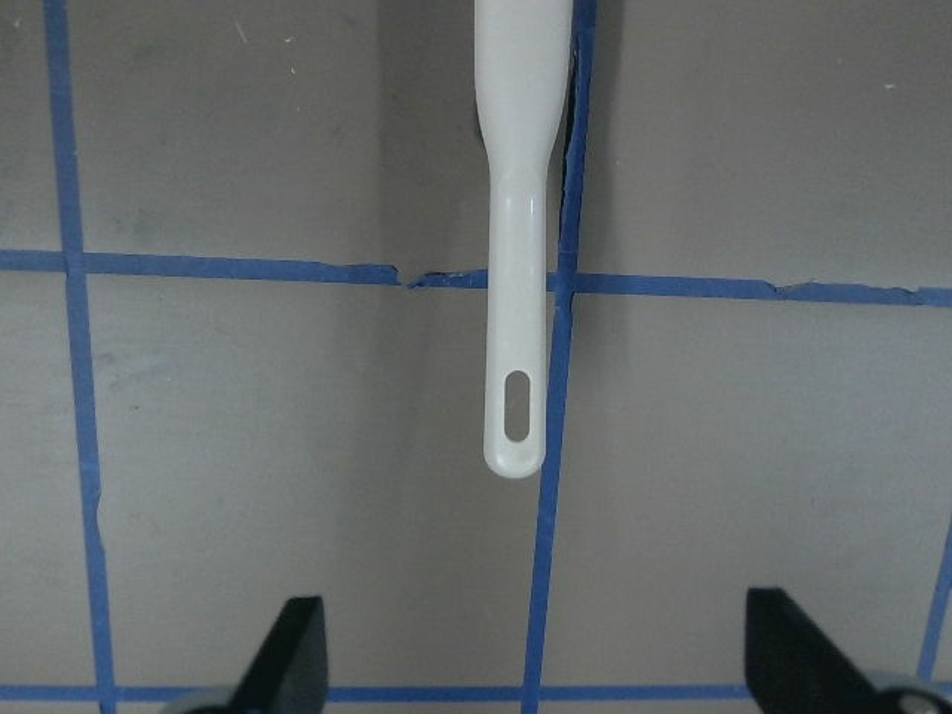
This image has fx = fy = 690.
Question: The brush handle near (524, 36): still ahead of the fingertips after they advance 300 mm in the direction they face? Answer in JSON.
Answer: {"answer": false}

